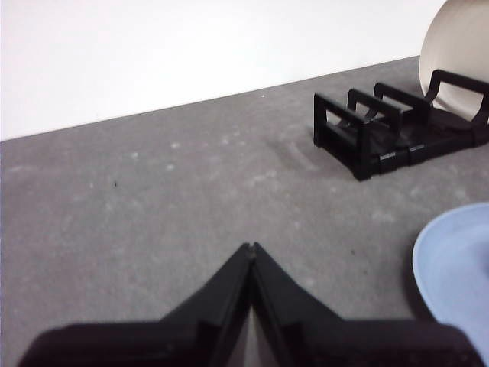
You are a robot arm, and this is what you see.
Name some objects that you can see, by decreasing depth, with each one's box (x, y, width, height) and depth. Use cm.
beige plate: [419, 0, 70, 120]; 50.0 cm
black dish rack: [314, 70, 175, 110]; 42.4 cm
light blue plate: [413, 203, 76, 163]; 29.8 cm

